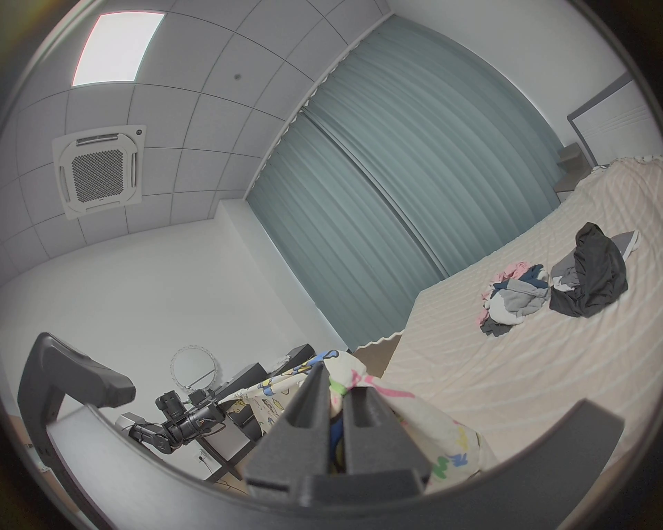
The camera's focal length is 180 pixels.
What's the z-distance of pixel (312,138) from the camera (meters)? Answer: approx. 1.82 m
distance from camera to pixel (401,130) (meters)? Answer: approx. 1.36 m
Need depth of pixel (390,187) from the camera. Answer in meters. Answer: approx. 1.58 m
I'd like the distance from the camera to pixel (209,232). Answer in meters. Answer: approx. 2.41 m
Give me the depth of pixel (223,148). Answer in meters. Answer: approx. 1.66 m
Work out how far pixel (391,309) is from the camera's viewpoint. Answer in meters. Answer: approx. 1.98 m
Could you tell me how far apart pixel (312,138) and pixel (223,148) really are (meters)? Answer: approx. 1.06 m
